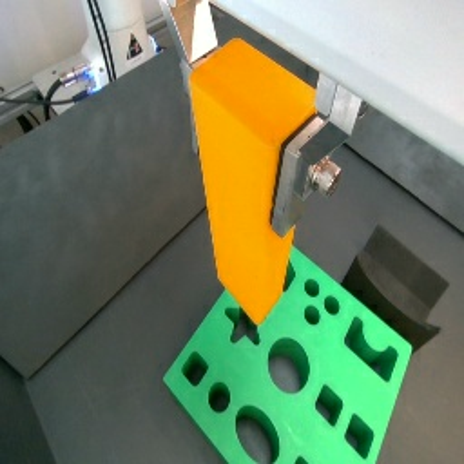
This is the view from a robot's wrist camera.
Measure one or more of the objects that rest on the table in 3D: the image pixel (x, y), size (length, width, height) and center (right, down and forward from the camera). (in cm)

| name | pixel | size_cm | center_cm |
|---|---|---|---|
| black curved block | [386, 276] | [11.9, 11.8, 6.1] | [25.2, 5.6, 43.5] |

